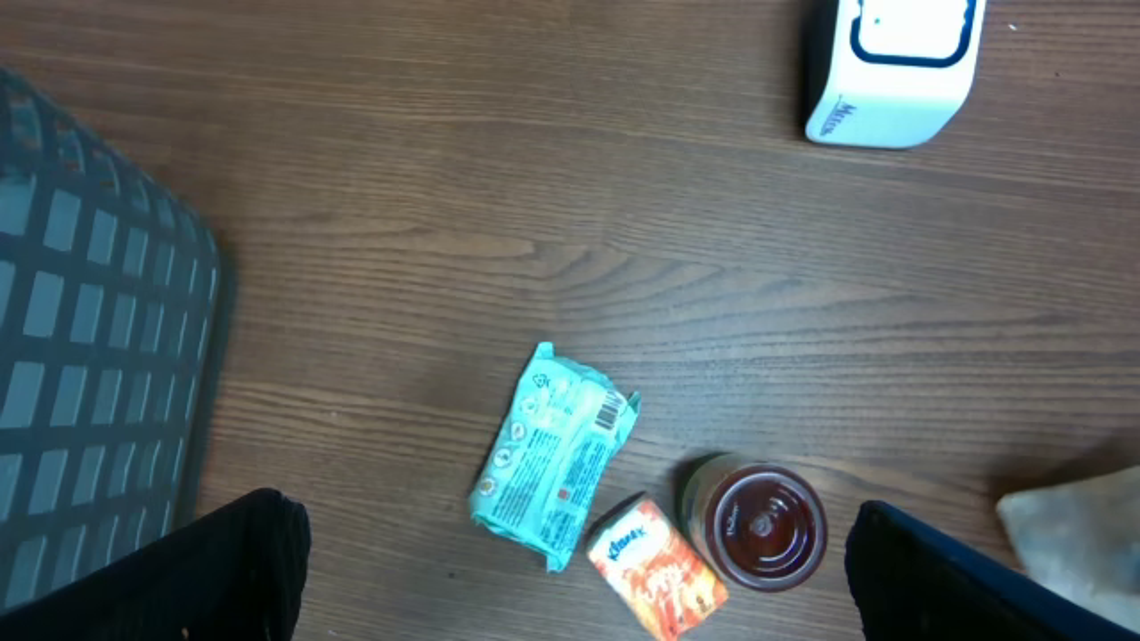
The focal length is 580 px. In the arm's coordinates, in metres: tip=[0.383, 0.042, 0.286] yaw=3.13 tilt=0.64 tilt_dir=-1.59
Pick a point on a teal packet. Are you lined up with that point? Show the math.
Teal packet: pixel (567, 424)
Spot straight below the gripper: (566, 455)
Gap right in the image ≈ 0.000 m
Gap up in the image ≈ 0.019 m
Image right, in the arm's axes = (cos(yaw), sin(yaw)) = (cos(3.13), sin(3.13)) = (-1.000, 0.012)
Image up, in the arm's axes = (-sin(yaw), cos(yaw)) = (-0.012, -1.000)
Move = gap right * image right + gap up * image up = 0.000 * (-1.000, 0.012) + 0.019 * (-0.012, -1.000) = (0.000, -0.019) m
New position = tip + move = (0.383, 0.042) + (0.000, -0.019) = (0.383, 0.023) m
Length of the move = sqrt(0.000^2 + (-0.019)^2) = 0.019 m
Lined up (within 0.02 m)? 0.019 < 0.02, so yes
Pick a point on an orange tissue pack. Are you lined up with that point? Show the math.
Orange tissue pack: pixel (670, 588)
Spot straight below the gripper: (566, 455)
Gap right in the image ≈ 0.063 m
Gap up in the image ≈ -0.076 m
Image right, in the arm's axes = (cos(yaw), sin(yaw)) = (cos(3.13), sin(3.13)) = (-1.000, 0.012)
Image up, in the arm's axes = (-sin(yaw), cos(yaw)) = (-0.012, -1.000)
Move = gap right * image right + gap up * image up = 0.063 * (-1.000, 0.012) + (-0.076) * (-0.012, -1.000) = (-0.062, 0.077) m
New position = tip + move = (0.383, 0.042) + (-0.062, 0.077) = (0.321, 0.119) m
Length of the move = sqrt((-0.062)^2 + 0.077^2) = 0.099 m
Lined up (within 0.02 m)? 0.099 >= 0.02, so no
